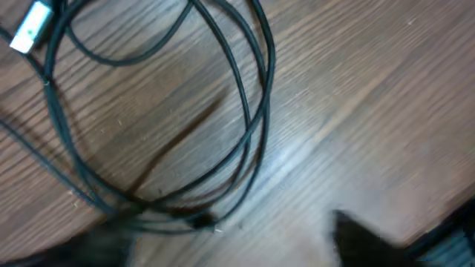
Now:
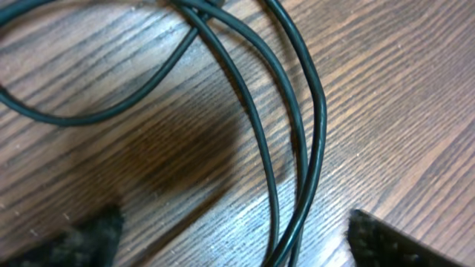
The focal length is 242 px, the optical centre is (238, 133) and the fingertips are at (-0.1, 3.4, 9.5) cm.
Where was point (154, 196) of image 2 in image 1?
[170, 112]
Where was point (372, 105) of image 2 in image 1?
[318, 53]
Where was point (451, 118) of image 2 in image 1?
[382, 62]
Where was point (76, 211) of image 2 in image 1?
[125, 119]
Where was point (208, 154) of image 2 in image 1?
[203, 84]
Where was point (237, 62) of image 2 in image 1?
[220, 23]
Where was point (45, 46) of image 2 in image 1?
[102, 16]
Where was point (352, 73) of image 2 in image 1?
[303, 29]
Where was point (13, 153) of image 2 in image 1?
[89, 83]
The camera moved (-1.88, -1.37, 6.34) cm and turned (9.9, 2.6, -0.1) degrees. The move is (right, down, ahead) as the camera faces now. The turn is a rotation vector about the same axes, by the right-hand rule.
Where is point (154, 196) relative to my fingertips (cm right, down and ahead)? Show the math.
Match in image 1: (170, 112)
Lens distortion: small
Corrected for the turn = (170, 112) rotated by (-9.9, -2.6, 0.1) degrees = (158, 154)
Disparity in y = 154 - 196 = -42 px
Pixels from centre = 154 - 133 = 21 px
Depth = (focal length * move down - pixels from centre * move ahead) / disparity = (242 * (-1.37) - 21 * 6.34) / (-42) = (-331.54 - 133.14) / (-42) = -464.68 / (-42) = 11.1 cm
Right of the camera = (x - centre x) * depth / focal length = (154 - 238) * 11.1 / 242 = -3.9 cm
Down from the camera = (y - centre y) * depth / focal length = (196 - 133) * 11.1 / 242 = 2.9 cm
Offset = (right, down, depth) - fingertips = (-3.9, 2.9, 11.1) - (-0.1, 3.4, 9.5) = (-3.8, -0.5, 1.6) cm
Between the fingers? no
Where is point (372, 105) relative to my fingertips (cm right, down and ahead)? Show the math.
Match in image 1: (318, 53)
Lens distortion: small
Corrected for the turn = (318, 53) rotated by (-9.9, -2.6, 0.1) degrees = (303, 98)
Disparity in x = 303 - 372 = -69 px
Pixels from centre = 303 - 238 = 65 px
Depth = (focal length * move right - pixels from centre * move ahead) / disparity = (242 * (-1.88) - 65 * 6.34) / (-69) = (-454.96 - 412.1) / (-69) = -867.06 / (-69) = 12.6 cm
Right of the camera = (x - centre x) * depth / focal length = (372 - 238) * 12.6 / 242 = 7.0 cm
Down from the camera = (y - centre y) * depth / focal length = (105 - 133) * 12.6 / 242 = -1.5 cm
Offset = (right, down, depth) - fingertips = (7.0, -1.5, 12.6) - (-0.1, 3.4, 9.5) = (7.1, -4.9, 3.1) cm
Between the fingers? no
